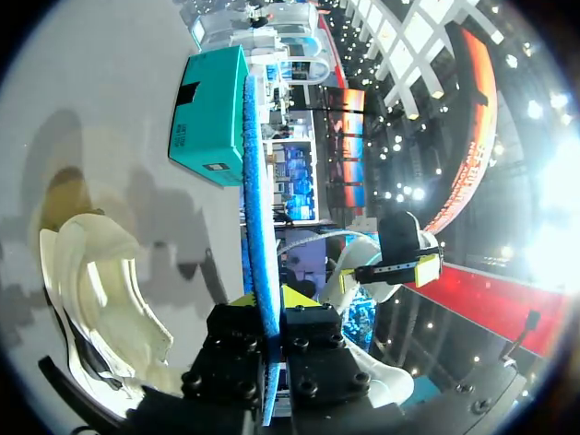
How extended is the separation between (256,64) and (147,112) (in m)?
5.358

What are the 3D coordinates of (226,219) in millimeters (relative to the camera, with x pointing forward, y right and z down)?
(720, -243, 9)

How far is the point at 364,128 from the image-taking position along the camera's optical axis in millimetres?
5655

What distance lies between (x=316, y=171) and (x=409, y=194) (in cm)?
293.1

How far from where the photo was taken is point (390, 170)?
17.079ft

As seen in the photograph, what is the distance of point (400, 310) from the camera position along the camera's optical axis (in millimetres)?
4653

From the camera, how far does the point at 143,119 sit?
0.227 m

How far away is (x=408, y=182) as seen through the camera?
4.568 metres

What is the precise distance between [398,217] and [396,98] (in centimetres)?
590.2

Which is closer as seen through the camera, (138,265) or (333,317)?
(333,317)

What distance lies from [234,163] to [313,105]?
6.339 meters

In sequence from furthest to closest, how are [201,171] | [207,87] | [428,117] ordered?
[428,117]
[201,171]
[207,87]

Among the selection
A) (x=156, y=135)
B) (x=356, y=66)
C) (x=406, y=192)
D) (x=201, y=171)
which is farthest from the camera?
(x=356, y=66)

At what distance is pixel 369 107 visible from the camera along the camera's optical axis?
5399 mm

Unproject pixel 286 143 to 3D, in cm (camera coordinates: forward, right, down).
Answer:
(593.4, -10.9, -237.0)

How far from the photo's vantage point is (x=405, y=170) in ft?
15.198

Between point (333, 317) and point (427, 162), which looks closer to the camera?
point (333, 317)

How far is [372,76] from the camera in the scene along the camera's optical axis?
4817 mm

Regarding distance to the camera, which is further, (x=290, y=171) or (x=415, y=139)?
(x=290, y=171)

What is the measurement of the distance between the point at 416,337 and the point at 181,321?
594.3 cm

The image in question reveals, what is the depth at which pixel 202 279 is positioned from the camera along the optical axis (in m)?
0.470

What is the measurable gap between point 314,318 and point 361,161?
654.0 cm

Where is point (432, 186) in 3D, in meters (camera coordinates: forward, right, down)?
(3.752, 3.424, -0.732)
